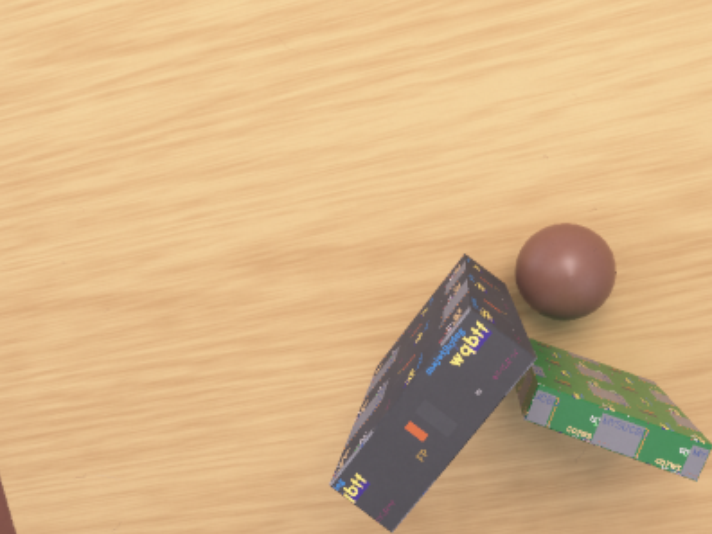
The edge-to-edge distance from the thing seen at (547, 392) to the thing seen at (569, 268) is 23 millimetres.
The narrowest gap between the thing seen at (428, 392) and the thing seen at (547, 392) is 31 millimetres.
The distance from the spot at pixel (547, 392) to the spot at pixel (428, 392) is 121 millimetres.
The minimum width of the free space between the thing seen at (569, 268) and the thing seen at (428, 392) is 7 millimetres.
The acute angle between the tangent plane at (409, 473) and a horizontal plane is 0 degrees.
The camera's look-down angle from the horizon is 80 degrees.
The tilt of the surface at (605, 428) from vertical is 90 degrees.
